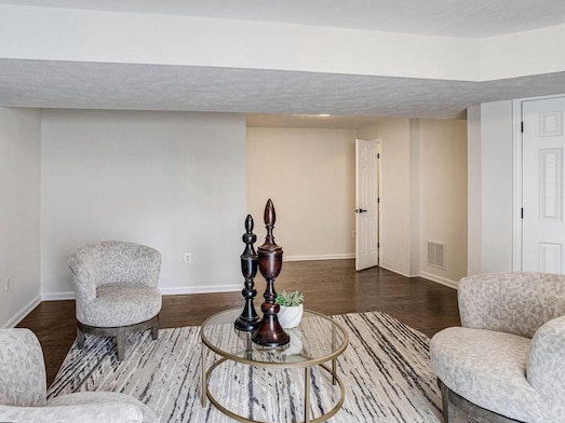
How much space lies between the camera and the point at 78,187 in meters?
4.52

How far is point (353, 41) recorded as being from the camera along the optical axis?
8.42 feet

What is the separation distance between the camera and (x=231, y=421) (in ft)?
6.87

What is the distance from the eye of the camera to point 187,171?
4.75 m

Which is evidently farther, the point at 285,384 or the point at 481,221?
the point at 481,221

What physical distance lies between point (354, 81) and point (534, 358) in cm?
197

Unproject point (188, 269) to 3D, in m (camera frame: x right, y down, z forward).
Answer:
(-1.16, 0.71, 4.78)

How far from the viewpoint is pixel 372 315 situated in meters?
3.86

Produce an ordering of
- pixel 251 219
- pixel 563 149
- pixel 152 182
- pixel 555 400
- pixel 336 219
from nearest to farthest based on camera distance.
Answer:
pixel 555 400 < pixel 251 219 < pixel 563 149 < pixel 152 182 < pixel 336 219

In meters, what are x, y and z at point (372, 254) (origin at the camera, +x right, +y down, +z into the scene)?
(1.49, 0.71, 6.42)

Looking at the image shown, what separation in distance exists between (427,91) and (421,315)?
218cm

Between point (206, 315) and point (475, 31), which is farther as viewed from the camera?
point (206, 315)

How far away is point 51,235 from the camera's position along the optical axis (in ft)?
14.7

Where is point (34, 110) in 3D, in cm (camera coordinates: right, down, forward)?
(-266, -108, 417)

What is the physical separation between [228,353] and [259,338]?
0.73 feet

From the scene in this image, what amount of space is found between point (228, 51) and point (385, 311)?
2941 mm

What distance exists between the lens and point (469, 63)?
2748mm

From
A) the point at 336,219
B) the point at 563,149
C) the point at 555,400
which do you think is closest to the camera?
the point at 555,400

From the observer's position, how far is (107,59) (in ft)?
7.50

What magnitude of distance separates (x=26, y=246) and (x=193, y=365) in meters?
2.47

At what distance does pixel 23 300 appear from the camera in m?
3.90

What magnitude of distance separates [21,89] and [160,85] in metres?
1.02

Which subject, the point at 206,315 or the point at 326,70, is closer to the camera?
the point at 326,70
